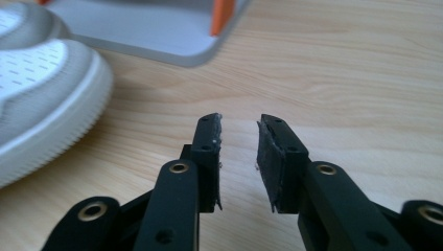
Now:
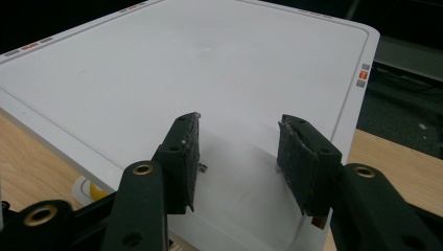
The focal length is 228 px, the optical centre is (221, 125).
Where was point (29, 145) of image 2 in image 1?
out of view
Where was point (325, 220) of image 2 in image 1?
on the gripper
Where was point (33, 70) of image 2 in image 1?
out of view
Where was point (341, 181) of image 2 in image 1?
on the gripper
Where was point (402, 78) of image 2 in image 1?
out of view
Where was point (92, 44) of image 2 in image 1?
out of view
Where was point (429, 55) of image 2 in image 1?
out of view
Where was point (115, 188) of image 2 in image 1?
on the gripper
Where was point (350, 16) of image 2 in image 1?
out of view
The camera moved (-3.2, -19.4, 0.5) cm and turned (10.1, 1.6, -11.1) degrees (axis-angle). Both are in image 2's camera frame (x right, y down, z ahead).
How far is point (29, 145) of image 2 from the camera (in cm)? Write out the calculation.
Same point in image 1: out of view, so can't triangulate
Depth ≈ 32.4 cm
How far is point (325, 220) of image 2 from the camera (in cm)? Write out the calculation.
Same point in image 1: it moves with the camera, so can't triangulate
Depth ≈ 8.1 cm
